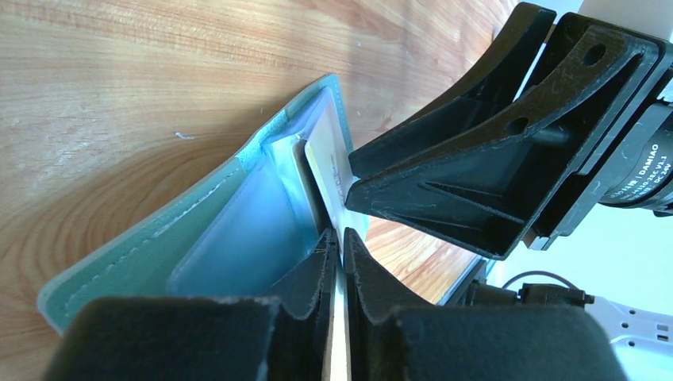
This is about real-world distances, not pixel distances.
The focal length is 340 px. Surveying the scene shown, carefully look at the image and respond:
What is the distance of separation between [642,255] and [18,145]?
836mm

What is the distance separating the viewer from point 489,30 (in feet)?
1.479

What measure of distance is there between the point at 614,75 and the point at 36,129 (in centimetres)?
17.5

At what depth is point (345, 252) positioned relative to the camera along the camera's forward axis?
0.116 metres

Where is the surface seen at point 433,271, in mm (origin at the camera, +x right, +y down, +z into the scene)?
(100, 85, 375)

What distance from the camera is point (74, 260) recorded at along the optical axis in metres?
0.097

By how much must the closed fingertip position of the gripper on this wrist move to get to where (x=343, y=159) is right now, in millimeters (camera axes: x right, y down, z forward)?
(2, -35, 25)

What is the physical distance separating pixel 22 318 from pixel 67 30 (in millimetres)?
77

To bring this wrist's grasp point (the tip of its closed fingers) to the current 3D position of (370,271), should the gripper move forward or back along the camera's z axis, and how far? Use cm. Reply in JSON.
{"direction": "back", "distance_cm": 5.4}

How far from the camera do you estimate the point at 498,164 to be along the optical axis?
14.8cm

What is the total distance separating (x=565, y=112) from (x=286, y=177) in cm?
10.1

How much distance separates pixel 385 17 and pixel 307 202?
16.1 centimetres

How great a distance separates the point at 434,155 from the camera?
147mm

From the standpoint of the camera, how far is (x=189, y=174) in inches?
4.86

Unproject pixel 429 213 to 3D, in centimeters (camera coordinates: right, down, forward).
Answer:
(4.2, 0.9, 16.5)

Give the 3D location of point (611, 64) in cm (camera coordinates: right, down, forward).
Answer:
(8.7, -4.2, 10.9)

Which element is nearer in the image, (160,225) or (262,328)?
(262,328)

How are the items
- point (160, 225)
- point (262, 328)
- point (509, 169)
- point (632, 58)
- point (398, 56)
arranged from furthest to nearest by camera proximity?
point (398, 56) → point (509, 169) → point (632, 58) → point (160, 225) → point (262, 328)

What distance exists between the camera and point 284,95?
15.8cm

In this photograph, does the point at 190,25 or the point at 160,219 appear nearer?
the point at 160,219

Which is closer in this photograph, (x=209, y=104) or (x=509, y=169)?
(x=209, y=104)

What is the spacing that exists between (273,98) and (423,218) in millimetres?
90

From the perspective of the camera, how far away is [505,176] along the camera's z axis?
0.152 meters

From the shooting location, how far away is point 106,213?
0.103 meters

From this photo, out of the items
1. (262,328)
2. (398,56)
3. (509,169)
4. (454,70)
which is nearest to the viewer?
(262,328)

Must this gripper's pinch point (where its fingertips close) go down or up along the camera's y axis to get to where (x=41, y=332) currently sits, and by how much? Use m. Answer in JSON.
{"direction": "down", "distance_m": 0.021}

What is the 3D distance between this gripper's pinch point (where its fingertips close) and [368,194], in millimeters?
24
